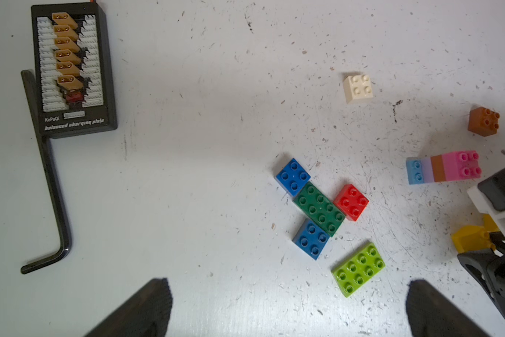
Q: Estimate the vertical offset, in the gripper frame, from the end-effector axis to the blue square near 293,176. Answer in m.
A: down 0.069 m
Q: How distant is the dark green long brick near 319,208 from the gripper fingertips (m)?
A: ~0.213 m
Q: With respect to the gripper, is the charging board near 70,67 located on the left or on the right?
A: left
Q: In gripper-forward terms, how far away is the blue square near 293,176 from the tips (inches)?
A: ~7.5 in
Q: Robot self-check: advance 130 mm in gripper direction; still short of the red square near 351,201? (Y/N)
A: Y
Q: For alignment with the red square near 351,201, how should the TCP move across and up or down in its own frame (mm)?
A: right 78 mm, down 100 mm
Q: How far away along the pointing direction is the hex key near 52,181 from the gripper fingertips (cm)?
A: ~16.0 cm
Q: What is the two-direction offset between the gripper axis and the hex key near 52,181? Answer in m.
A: left 0.254 m, down 0.056 m
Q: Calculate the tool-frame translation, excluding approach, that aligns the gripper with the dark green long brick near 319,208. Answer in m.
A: right 0.038 m, down 0.106 m
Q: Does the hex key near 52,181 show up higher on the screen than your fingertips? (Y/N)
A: Y
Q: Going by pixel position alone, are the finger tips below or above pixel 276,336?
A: above
